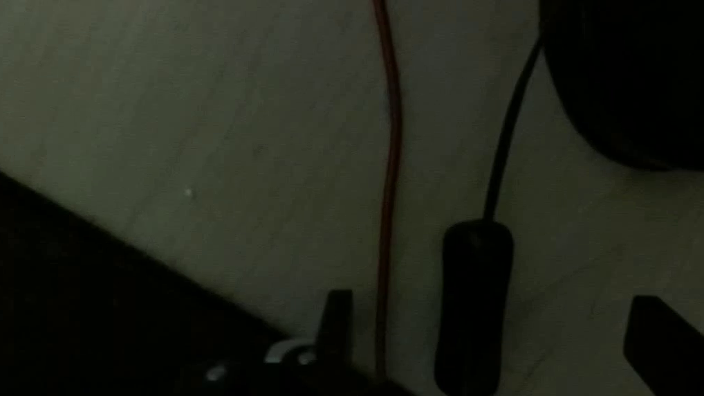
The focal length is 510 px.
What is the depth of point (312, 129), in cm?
14.6
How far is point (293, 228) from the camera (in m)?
0.153
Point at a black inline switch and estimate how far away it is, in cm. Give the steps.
Location: (479, 246)
Edges: (441, 318), (502, 323)
Apparent size = √((502 − 441)² + (323 − 318)²) = 61 px
Actual size ≈ 2.1 cm
Distance from the camera = focal length × actual size ÷ apparent size = 510 × 2.1 ÷ 61 = 17.6 cm
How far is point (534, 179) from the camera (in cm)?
17.4
